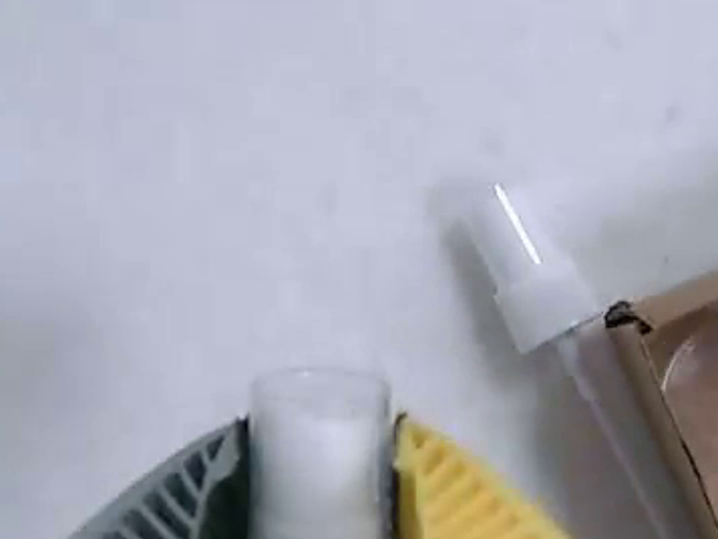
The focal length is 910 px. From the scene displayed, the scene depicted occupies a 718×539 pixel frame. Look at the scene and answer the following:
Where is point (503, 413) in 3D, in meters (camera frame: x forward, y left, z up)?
(0.247, -0.040, -0.039)

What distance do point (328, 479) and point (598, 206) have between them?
14.9 cm

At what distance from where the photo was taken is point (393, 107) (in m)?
0.26

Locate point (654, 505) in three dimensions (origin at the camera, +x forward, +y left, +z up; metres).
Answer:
(0.236, -0.077, -0.062)

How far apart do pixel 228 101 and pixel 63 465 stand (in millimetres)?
118

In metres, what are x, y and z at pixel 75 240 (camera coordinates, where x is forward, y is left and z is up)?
(0.272, 0.085, 0.009)

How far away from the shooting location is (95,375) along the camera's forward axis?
26.7cm

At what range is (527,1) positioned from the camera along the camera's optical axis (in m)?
0.26

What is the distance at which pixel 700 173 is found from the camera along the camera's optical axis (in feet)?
0.80

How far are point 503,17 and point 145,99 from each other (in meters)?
0.11

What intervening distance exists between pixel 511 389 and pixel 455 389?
0.01 meters

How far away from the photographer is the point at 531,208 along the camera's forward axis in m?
0.25

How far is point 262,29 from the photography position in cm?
26.8

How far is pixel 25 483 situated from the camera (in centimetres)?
26.7

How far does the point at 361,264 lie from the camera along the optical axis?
25.8 centimetres

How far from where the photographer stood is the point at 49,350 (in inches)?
10.62

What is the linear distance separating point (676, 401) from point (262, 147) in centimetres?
13.5

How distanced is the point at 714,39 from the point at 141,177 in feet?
0.54
